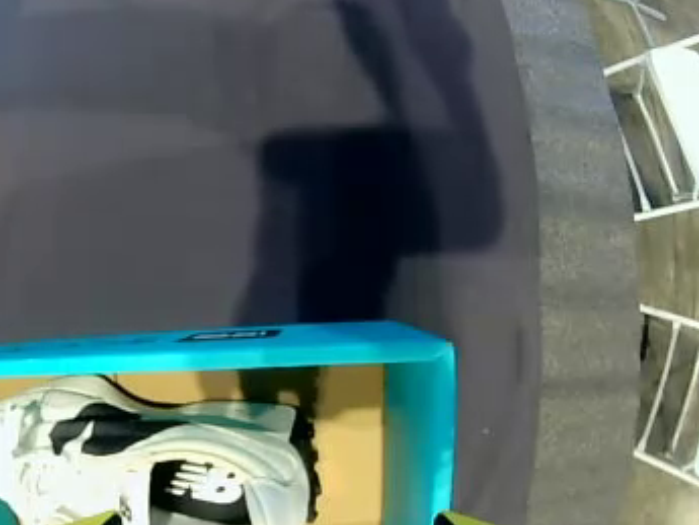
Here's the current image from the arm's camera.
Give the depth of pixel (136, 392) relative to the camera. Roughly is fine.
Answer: around 0.29 meters
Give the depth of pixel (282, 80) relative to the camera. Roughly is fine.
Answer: around 0.33 meters
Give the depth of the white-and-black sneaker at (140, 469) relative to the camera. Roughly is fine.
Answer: around 0.19 meters
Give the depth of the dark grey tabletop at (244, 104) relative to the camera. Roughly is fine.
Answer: around 0.32 meters
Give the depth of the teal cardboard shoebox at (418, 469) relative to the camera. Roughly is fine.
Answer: around 0.20 meters
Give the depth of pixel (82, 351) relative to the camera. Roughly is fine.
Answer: around 0.19 meters
